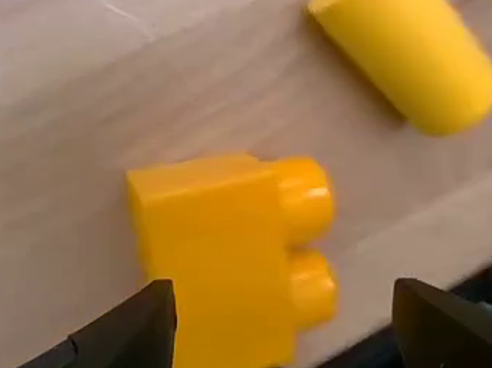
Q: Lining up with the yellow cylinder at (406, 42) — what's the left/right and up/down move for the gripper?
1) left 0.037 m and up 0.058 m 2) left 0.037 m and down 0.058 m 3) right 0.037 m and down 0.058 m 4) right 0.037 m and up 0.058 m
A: 4)
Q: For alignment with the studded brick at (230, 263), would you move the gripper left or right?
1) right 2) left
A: 2)
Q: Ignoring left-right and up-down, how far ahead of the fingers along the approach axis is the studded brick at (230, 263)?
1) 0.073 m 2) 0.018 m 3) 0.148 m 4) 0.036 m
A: 2)
